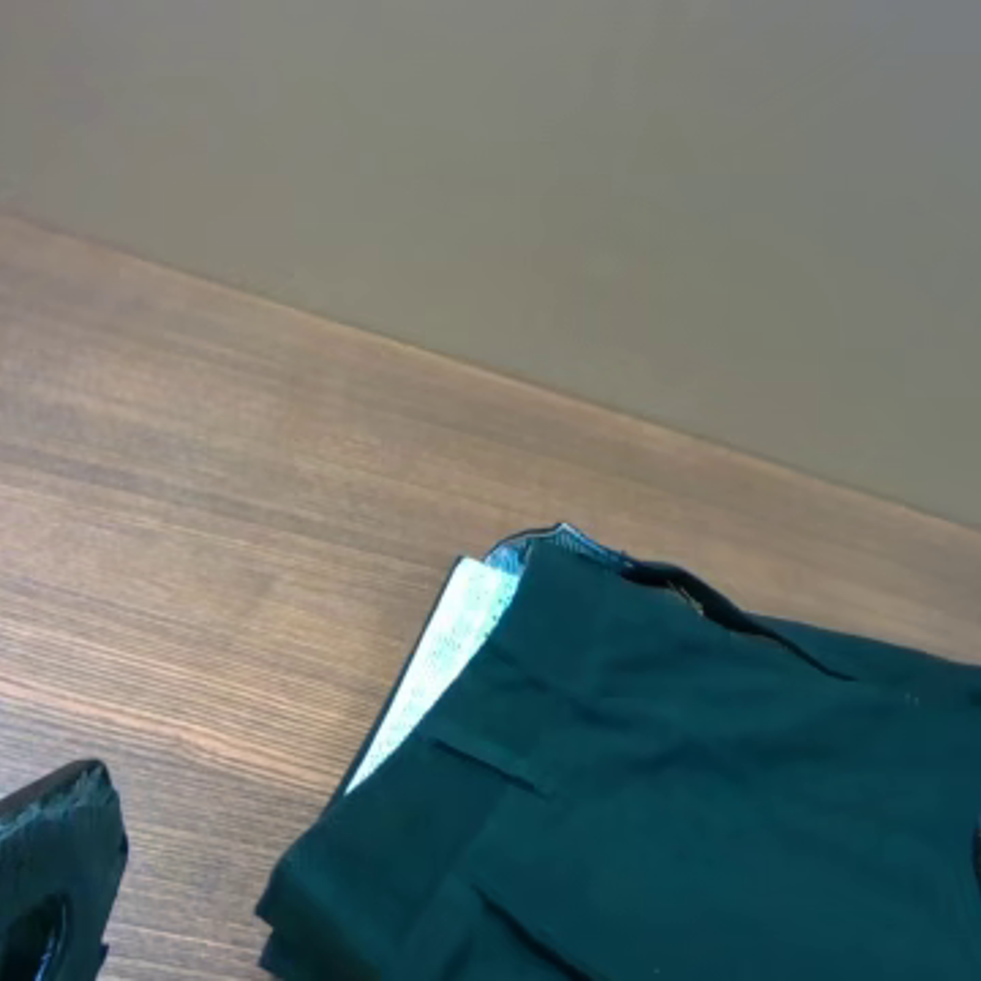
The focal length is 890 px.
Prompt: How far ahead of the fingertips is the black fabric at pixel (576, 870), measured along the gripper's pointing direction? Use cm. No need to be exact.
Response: 13 centimeters forward.

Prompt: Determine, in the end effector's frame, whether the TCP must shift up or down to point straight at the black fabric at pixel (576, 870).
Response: Down.

